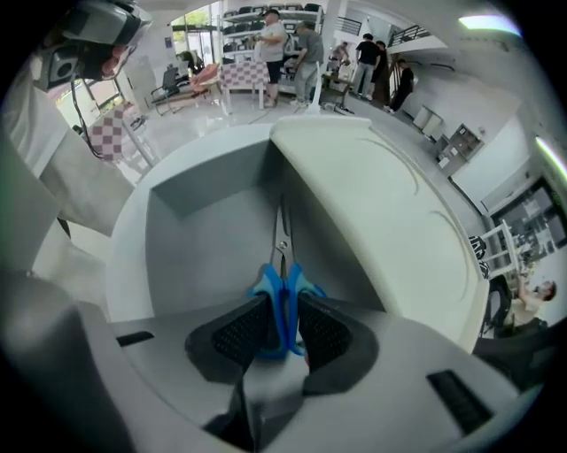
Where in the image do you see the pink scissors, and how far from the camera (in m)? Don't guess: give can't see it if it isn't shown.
can't see it
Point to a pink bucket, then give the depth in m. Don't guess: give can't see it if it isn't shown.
can't see it
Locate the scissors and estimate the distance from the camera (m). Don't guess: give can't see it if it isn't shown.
[282, 266], 0.12 m
